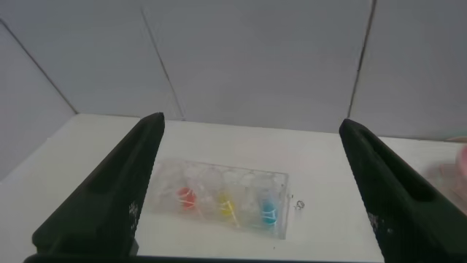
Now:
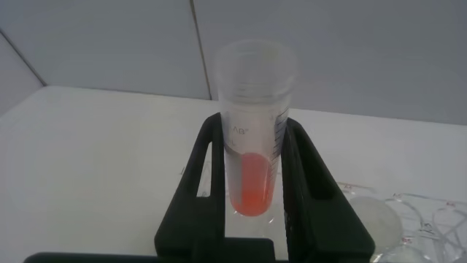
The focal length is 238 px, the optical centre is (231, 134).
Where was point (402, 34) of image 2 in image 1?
[276, 85]
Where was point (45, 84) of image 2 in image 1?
[77, 112]
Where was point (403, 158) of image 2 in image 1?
[288, 154]
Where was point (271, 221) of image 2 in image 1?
[204, 191]
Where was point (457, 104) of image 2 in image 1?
[322, 121]
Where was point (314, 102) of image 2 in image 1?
[244, 122]
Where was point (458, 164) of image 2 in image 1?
[318, 157]
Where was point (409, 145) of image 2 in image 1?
[295, 146]
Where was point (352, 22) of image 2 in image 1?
[249, 79]
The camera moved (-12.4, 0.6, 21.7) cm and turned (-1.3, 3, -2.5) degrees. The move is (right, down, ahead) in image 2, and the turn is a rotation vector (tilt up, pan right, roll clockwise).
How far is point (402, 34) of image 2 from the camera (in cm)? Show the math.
Match in image 1: (276, 85)
Lens distortion: small
Without the rotation = (276, 85) rotated by (1.3, -3, 2.5) degrees = (266, 82)
Parallax in x = 266 − 402 = -136 px
Pixels from centre = 266 − 231 = 35 px
Depth = (focal length × move right − pixels from centre × move ahead) / parallax = (238 × (-12.4) − 35 × 21.7) / (-136) = (-2951.2 − 759.5) / (-136) = -3710.7 / (-136) = 27.3 cm
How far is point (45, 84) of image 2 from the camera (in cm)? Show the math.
Match in image 1: (77, 112)
Lens distortion: small
Without the rotation = (77, 112) rotated by (1.3, -3, 2.5) degrees = (60, 98)
Parallax in x = 60 − 45 = 15 px
Pixels from centre = 60 − 231 = -171 px
Depth = (focal length × move right − pixels from centre × move ahead) / parallax = (238 × (-12.4) − (-171) × 21.7) / 15 = (-2951.2 − (-3710.7)) / 15 = 759.5 / 15 = 50.6 cm
